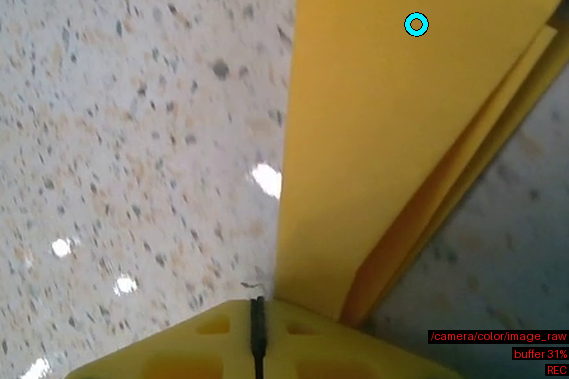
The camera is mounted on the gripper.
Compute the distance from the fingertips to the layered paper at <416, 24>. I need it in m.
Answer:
0.061
